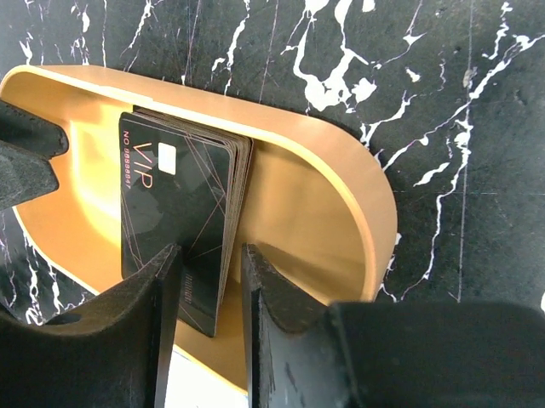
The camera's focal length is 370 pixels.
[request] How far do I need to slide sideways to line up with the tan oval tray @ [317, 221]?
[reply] 4.2 centimeters right
